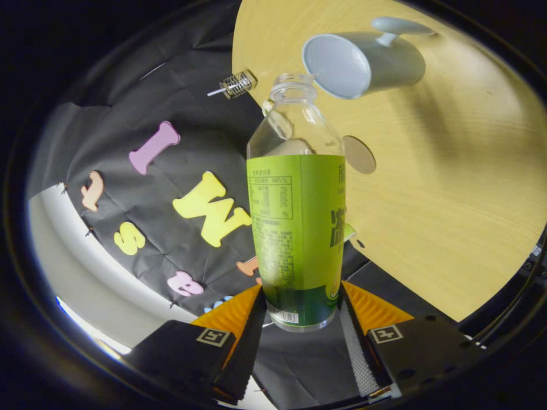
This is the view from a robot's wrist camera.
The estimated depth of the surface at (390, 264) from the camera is 54.6 cm.
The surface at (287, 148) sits 8.5 cm from the camera.
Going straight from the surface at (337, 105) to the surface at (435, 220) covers 32.5 cm.
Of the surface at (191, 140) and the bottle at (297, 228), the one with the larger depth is the surface at (191, 140).
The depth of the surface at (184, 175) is 79.5 cm.
